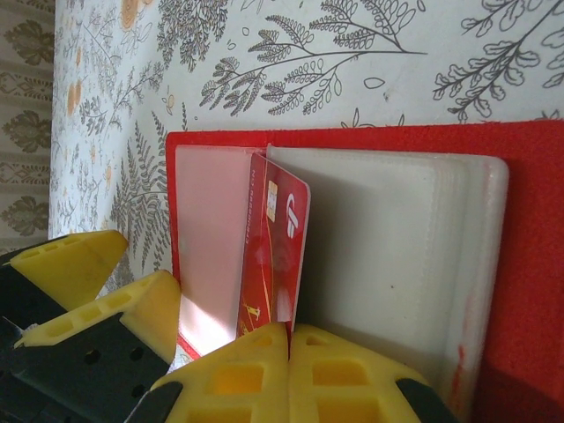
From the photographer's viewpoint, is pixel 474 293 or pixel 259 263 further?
pixel 259 263

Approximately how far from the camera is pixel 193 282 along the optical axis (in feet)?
0.530

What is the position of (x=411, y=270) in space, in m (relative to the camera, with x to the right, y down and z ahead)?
(0.028, 0.013, 0.076)

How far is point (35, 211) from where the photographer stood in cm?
58.5

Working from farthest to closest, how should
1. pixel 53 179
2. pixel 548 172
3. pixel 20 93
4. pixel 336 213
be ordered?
pixel 20 93 → pixel 53 179 → pixel 336 213 → pixel 548 172

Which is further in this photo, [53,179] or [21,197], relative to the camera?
[21,197]

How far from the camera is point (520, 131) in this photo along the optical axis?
0.063 meters

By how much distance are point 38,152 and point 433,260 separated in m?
0.681

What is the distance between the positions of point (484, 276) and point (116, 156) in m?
0.267

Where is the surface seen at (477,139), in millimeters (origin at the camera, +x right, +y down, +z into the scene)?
(39, -14, 69)

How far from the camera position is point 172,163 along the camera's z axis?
6.58 inches

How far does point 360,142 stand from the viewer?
92 mm

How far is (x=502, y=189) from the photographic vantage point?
6.4 cm

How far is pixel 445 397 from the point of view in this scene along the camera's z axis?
0.073 metres

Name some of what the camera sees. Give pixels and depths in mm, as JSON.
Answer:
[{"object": "credit card", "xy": [272, 255], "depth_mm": 106}, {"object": "open card holder", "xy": [529, 264], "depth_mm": 63}]

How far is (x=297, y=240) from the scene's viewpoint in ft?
0.291

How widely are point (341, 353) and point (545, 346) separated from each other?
0.122 ft

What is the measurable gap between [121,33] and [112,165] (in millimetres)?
101
